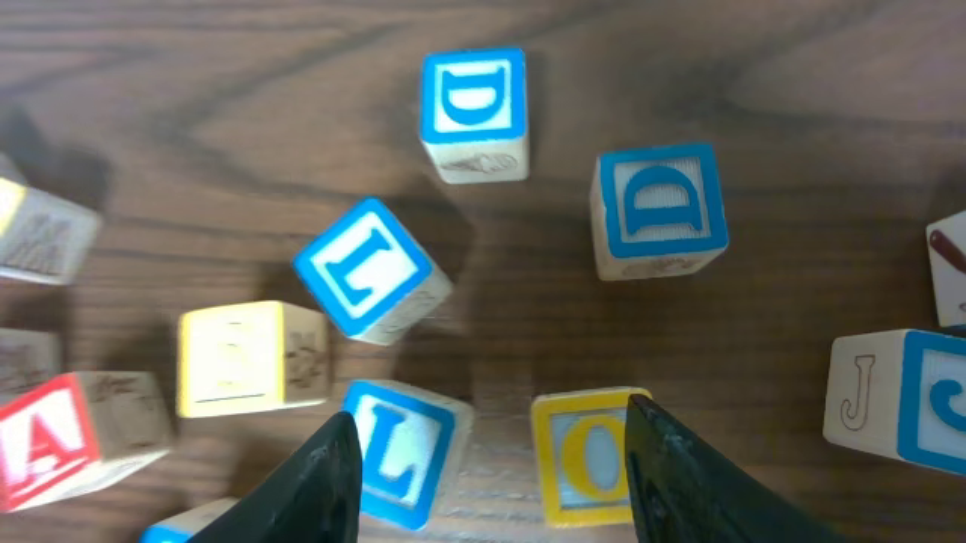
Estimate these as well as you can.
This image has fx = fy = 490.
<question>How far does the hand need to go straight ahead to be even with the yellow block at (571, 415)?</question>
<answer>Something like 23mm.</answer>
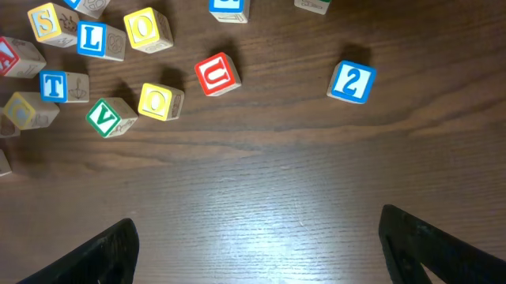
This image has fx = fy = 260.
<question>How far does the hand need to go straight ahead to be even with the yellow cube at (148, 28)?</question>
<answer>Something like 179mm.</answer>
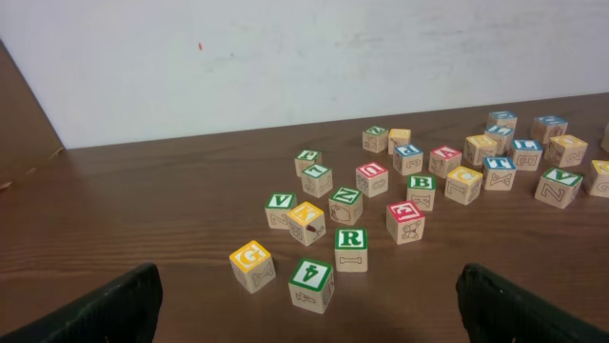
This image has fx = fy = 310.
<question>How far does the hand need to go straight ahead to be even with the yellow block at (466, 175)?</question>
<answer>Something like 248mm.</answer>
